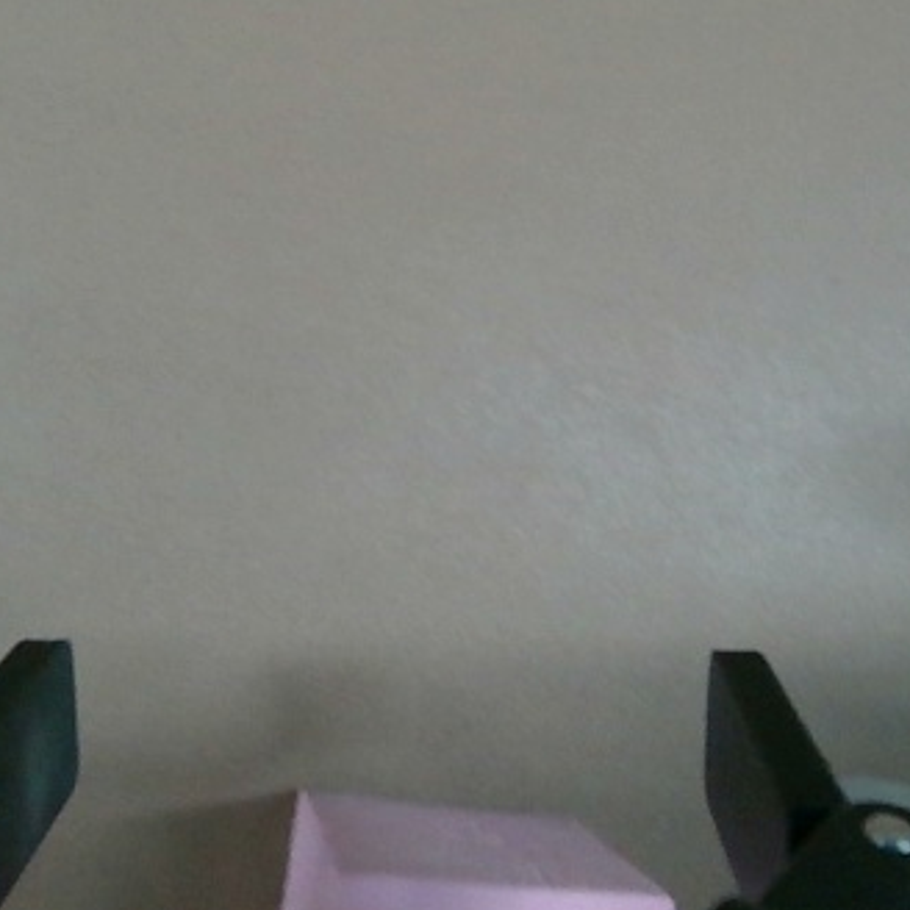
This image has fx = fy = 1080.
Looking through the wrist camera, the vertical separation between the gripper's forward line and the purple block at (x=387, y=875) is 1.3 in down.
The purple block lies ahead of the gripper tips, along the gripper axis, by 0.4 in.
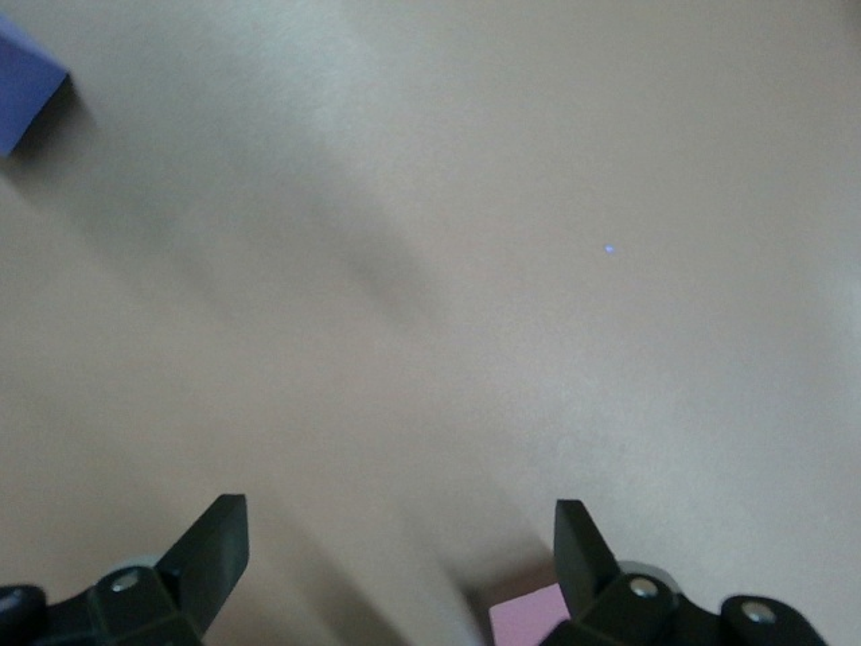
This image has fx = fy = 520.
Looking through the wrist camera, the vertical separation between the gripper's forward line and the purple cube at (x=31, y=74) is 7.2 in up.
The purple cube at (x=31, y=74) lies ahead of the gripper tips, along the gripper axis, by 4.8 in.
